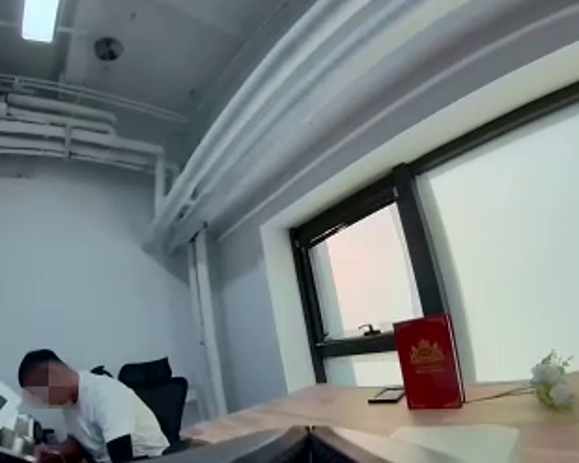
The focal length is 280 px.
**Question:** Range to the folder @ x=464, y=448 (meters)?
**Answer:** Roughly 0.312m

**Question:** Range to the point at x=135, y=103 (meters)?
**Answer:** Roughly 2.417m

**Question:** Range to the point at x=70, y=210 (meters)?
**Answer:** Roughly 2.152m

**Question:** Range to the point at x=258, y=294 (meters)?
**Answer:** Roughly 1.896m

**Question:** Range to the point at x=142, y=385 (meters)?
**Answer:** Roughly 1.431m

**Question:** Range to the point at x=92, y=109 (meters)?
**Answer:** Roughly 2.119m

